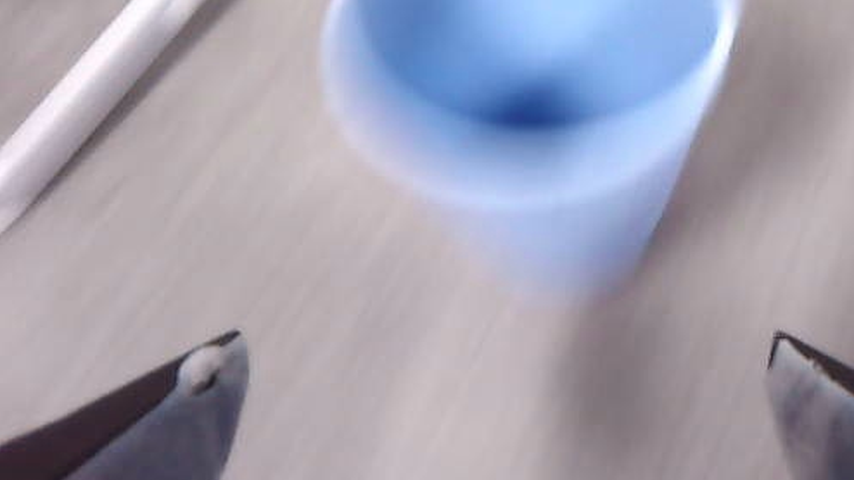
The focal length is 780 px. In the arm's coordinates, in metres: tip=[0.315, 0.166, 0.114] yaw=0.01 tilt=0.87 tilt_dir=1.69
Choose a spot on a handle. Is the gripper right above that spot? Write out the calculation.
Handle: pixel (102, 75)
Going straight down, the gripper lands at: (547, 459)
Error right in the picture: about -0.163 m
Error up in the picture: about 0.137 m
Picture right, in the arm's axes = (cos(yaw), sin(yaw)) = (cos(0.01), sin(0.01)) = (1.000, 0.010)
Picture up, in the arm's axes = (-sin(yaw), cos(yaw)) = (-0.010, 1.000)
Move = error right * picture right + error up * picture up = -0.163 * (1.000, 0.010) + 0.137 * (-0.010, 1.000) = (-0.164, 0.135) m
New position = tip + move = (0.315, 0.166) + (-0.164, 0.135) = (0.151, 0.301) m
Distance to move = sqrt((-0.164)^2 + 0.135^2) = 0.212 m
Lined up (within 0.02 m)? 0.212 >= 0.02, so no
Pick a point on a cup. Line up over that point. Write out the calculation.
Cup: pixel (533, 18)
Going straight down, the gripper lands at: (547, 459)
Error right in the picture: about 0.002 m
Error up in the picture: about 0.103 m
Picture right, in the arm's axes = (cos(yaw), sin(yaw)) = (cos(0.01), sin(0.01)) = (1.000, 0.010)
Picture up, in the arm's axes = (-sin(yaw), cos(yaw)) = (-0.010, 1.000)
Move = error right * picture right + error up * picture up = 0.002 * (1.000, 0.010) + 0.103 * (-0.010, 1.000) = (0.001, 0.103) m
New position = tip + move = (0.315, 0.166) + (0.001, 0.103) = (0.316, 0.269) m
Distance to move = sqrt(0.001^2 + 0.103^2) = 0.103 m
Already lined up (within 0.02 m)? 0.103 >= 0.02, so no
